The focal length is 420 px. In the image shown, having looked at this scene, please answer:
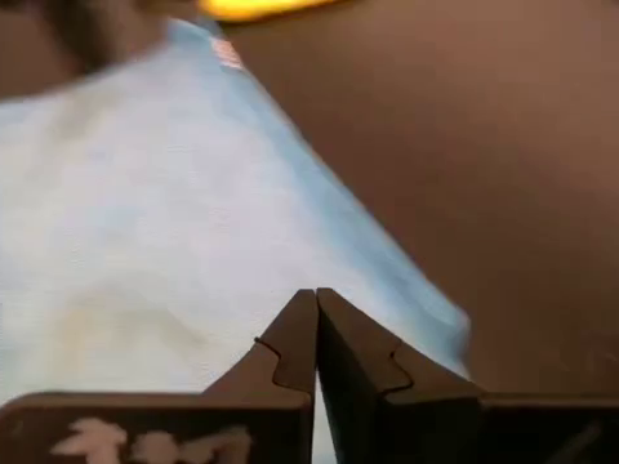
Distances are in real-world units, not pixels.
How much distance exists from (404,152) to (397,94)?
0.168 ft

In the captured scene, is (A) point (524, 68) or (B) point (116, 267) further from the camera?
(A) point (524, 68)

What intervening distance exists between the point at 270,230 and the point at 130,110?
146mm

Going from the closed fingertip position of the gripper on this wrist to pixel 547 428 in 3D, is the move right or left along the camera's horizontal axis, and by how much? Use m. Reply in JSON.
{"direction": "right", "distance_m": 0.019}

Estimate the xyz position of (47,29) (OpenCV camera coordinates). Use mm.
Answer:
(-234, -181, 351)

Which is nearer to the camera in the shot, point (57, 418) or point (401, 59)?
point (57, 418)

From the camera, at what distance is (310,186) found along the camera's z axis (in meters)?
0.228

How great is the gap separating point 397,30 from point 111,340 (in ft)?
0.919

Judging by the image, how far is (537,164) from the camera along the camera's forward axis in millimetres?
228

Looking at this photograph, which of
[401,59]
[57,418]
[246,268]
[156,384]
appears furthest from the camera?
[401,59]

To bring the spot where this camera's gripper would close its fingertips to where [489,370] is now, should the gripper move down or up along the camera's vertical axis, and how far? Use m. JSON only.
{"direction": "down", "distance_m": 0.035}

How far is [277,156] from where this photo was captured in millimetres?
243

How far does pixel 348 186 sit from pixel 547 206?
0.096 m

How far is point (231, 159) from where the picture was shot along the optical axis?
244 millimetres

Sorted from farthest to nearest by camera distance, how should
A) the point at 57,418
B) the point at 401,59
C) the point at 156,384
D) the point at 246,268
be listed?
the point at 401,59
the point at 246,268
the point at 156,384
the point at 57,418

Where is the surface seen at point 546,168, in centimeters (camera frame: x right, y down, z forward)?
(12.1, -3.3, 22.6)

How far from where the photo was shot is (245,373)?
0.202 ft

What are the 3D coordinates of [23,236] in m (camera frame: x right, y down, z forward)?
(-0.158, 0.002, 0.217)

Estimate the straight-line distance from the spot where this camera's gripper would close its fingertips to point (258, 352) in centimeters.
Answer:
4.2

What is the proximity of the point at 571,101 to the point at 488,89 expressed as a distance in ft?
0.149

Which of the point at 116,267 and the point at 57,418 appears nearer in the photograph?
the point at 57,418

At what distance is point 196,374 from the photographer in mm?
165

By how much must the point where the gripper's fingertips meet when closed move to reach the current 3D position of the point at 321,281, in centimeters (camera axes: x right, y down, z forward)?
(0.4, 0.4, 8.4)

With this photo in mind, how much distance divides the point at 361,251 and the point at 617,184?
13.1 cm

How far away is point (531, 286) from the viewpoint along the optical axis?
188 millimetres

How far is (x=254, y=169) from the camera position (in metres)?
0.238

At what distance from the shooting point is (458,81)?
0.271 metres
